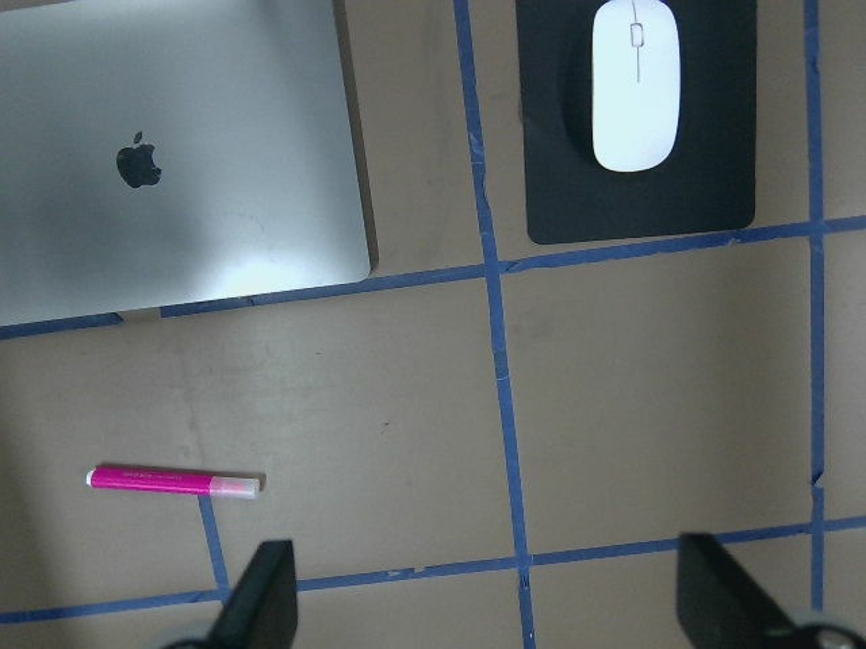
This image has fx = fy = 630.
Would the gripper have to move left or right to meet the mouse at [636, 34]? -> Right
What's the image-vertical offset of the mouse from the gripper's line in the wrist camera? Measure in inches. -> Up: 8.9 in
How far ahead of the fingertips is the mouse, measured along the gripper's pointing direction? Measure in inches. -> Around 10.8 in
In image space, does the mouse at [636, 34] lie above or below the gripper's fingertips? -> Above
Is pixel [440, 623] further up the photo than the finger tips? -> No
